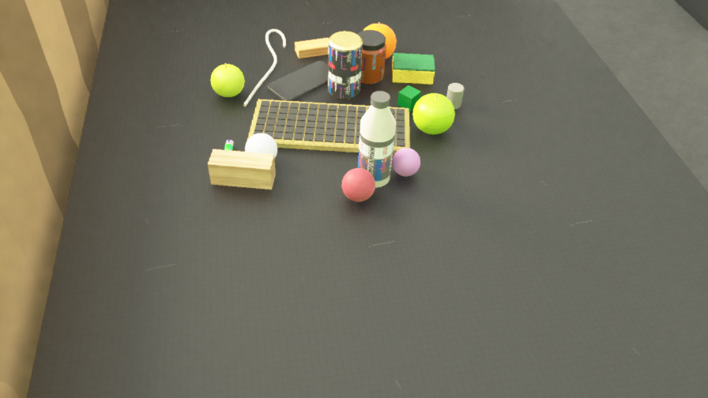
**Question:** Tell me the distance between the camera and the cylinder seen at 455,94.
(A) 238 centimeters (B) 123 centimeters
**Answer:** B

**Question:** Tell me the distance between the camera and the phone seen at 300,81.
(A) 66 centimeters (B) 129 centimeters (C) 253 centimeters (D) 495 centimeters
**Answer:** B

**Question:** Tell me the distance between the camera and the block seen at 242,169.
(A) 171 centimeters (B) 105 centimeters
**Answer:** B

